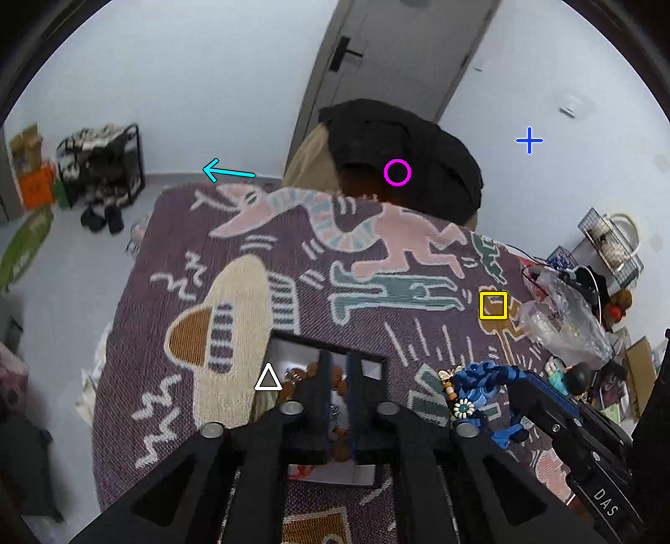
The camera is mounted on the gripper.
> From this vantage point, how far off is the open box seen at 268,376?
198 mm
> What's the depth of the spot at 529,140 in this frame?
773 mm
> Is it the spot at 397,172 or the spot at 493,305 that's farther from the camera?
the spot at 397,172
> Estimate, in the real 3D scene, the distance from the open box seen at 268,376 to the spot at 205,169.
1684 mm
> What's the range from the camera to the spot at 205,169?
1394 mm
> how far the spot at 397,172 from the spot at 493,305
382 mm
